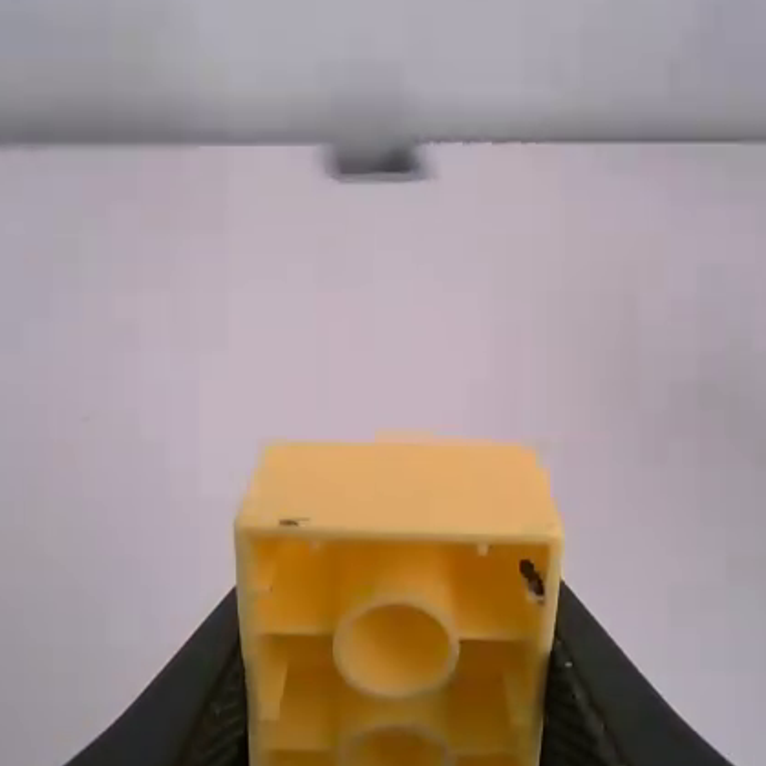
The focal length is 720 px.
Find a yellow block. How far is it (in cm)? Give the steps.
Location: (395, 483)
Endpoints: (238, 614), (554, 614)
Span in pixels = 554 − 238 = 316 px
Physical span ≈ 3.2 cm
Distance from the camera = focal length × physical span ÷ span in pixels = 720 × 3.2 ÷ 316 = 7.3 cm
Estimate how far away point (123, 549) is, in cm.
28.5
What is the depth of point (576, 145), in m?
0.47
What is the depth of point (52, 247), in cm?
33.0
